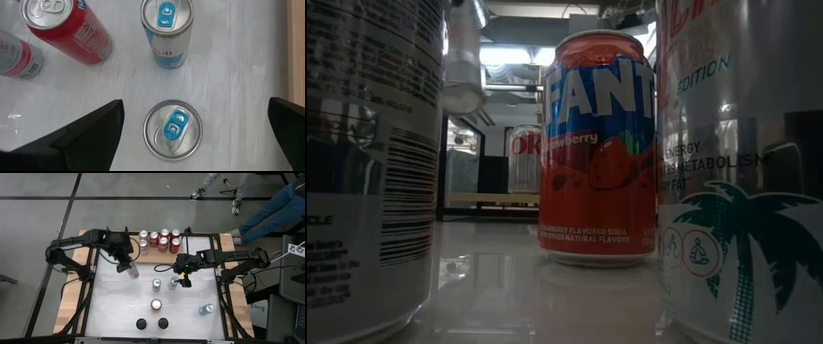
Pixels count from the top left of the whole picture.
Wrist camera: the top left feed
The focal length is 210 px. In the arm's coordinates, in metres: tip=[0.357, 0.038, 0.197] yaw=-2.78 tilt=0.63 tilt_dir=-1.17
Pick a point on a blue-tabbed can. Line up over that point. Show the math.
Blue-tabbed can: pixel (172, 128)
Where the gripper would land: (191, 120)
Gap right in the image ≈ -0.016 m
Gap up in the image ≈ -0.007 m
Image right, in the arm's axes = (cos(yaw), sin(yaw)) = (cos(-2.78), sin(-2.78)) = (-0.935, -0.354)
Image up, in the arm's axes = (-sin(yaw), cos(yaw)) = (0.354, -0.935)
Move = gap right · image right + gap up · image up = -0.016 · (-0.935, -0.354) + (-0.007) · (0.354, -0.935) = (0.012, 0.012) m
New position = tip + move = (0.357, 0.038) + (0.012, 0.012) = (0.369, 0.050) m
Distance to move = √(0.012² + 0.012²) = 0.017 m
Lined up before the move (within 0.02 m)? 0.017 < 0.02, so yes
